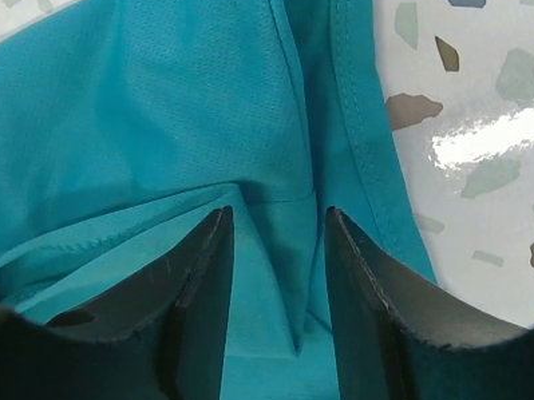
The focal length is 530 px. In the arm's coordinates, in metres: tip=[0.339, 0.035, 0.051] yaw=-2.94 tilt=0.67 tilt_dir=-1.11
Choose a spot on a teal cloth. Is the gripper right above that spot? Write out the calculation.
Teal cloth: pixel (32, 171)
Going straight down, the gripper lands at: (294, 195)
Error right in the image ~ -0.100 m
Error up in the image ~ 0.002 m
Image right, in the arm's axes = (cos(yaw), sin(yaw)) = (cos(-2.94), sin(-2.94)) = (-0.980, -0.200)
Image up, in the arm's axes = (-sin(yaw), cos(yaw)) = (0.200, -0.980)
Move = error right * image right + error up * image up = -0.100 * (-0.980, -0.200) + 0.002 * (0.200, -0.980) = (0.098, 0.018) m
Target = tip + move = (0.339, 0.035) + (0.098, 0.018) = (0.437, 0.053) m
Distance to move = sqrt(0.098**2 + 0.018**2) = 0.100 m
Lined up (within 0.02 m)? 0.100 >= 0.02, so no
